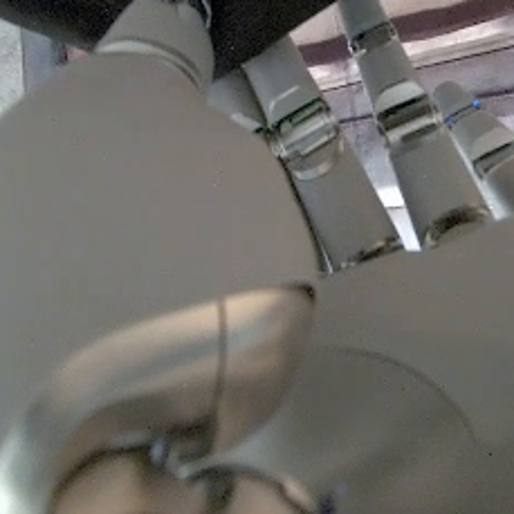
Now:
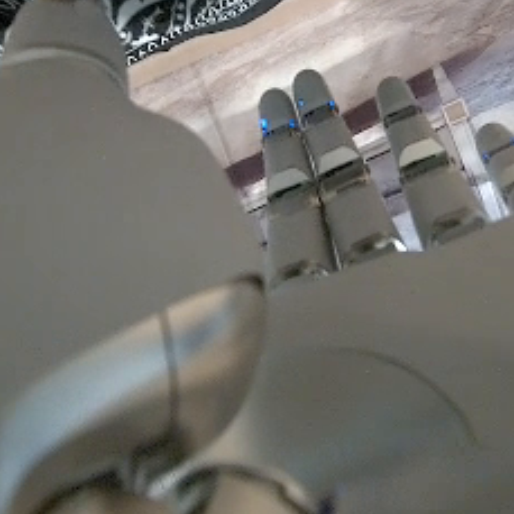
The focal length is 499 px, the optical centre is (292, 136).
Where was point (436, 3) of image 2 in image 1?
out of view
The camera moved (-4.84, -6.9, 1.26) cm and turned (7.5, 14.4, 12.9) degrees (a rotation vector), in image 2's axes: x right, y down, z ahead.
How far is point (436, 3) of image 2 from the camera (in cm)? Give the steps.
Same point in image 1: out of view, so can't triangulate
Estimated depth ≈ 63.2 cm
